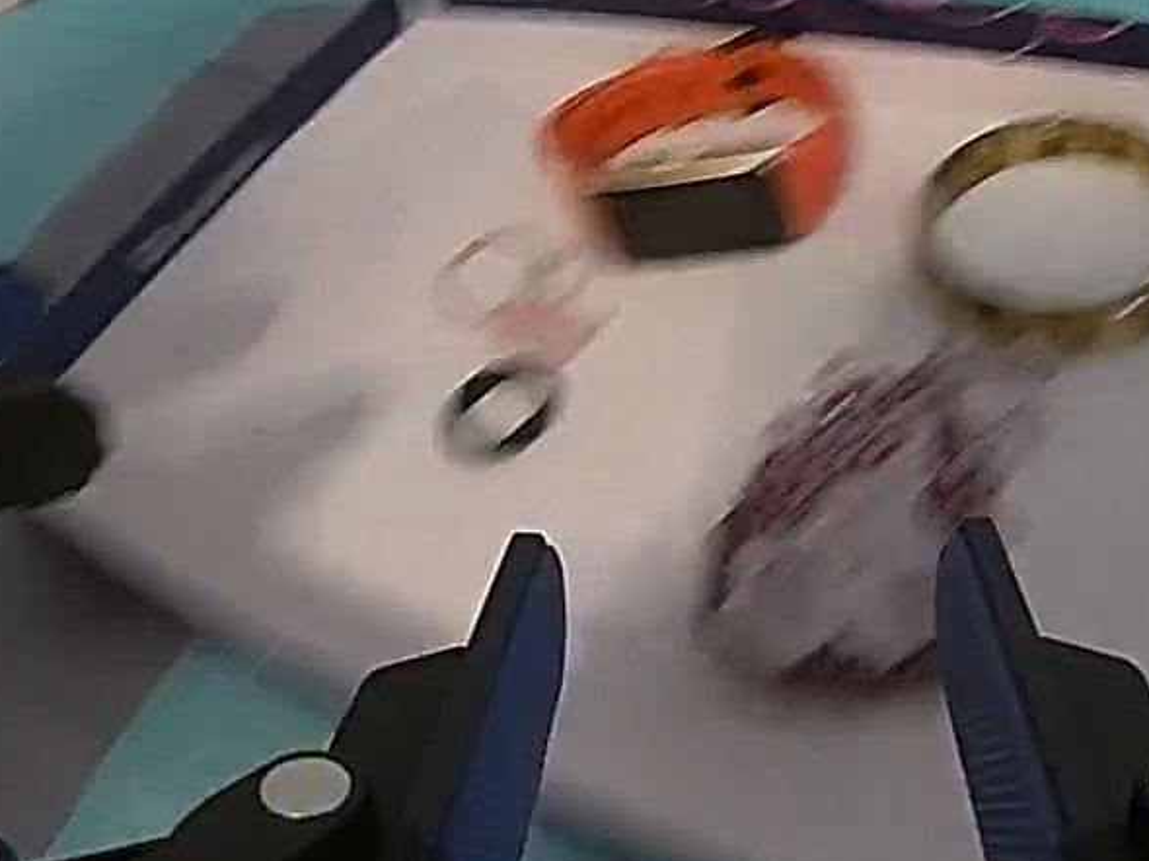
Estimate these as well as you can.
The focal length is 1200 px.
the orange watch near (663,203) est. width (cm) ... 6.2
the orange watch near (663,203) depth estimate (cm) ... 24.5
